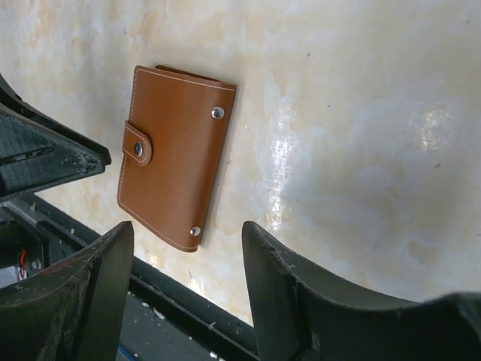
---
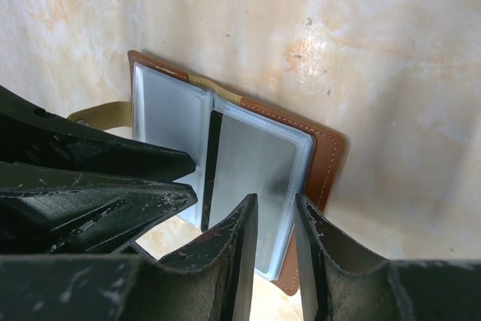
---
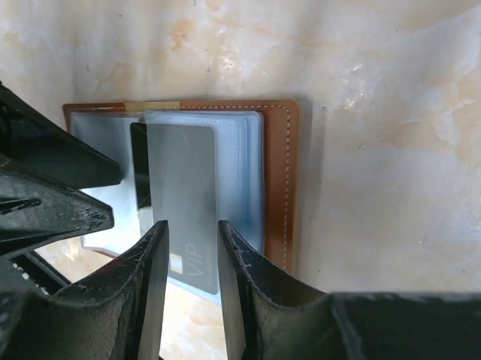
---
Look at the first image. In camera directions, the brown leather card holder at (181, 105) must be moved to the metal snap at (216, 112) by 2 centimetres right, 1 centimetre down and 1 centimetre back.
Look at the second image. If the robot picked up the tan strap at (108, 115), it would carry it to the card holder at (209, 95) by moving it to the right in the frame.
